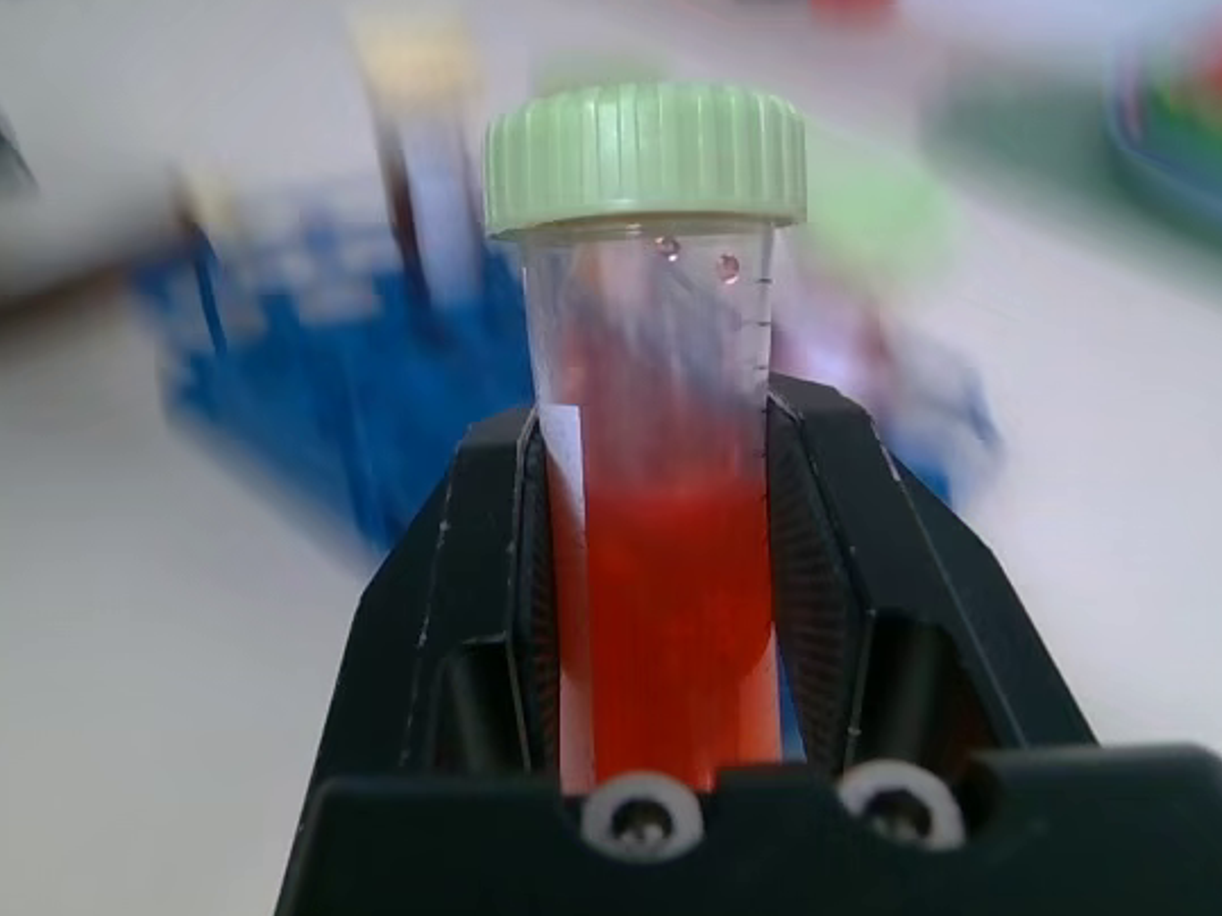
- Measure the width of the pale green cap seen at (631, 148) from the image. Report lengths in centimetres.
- It's about 1.1 cm across.
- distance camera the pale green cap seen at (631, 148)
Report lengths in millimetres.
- The camera is 79 mm from the pale green cap seen at (631, 148).
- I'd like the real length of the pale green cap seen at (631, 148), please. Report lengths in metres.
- It measures roughly 0.031 m.
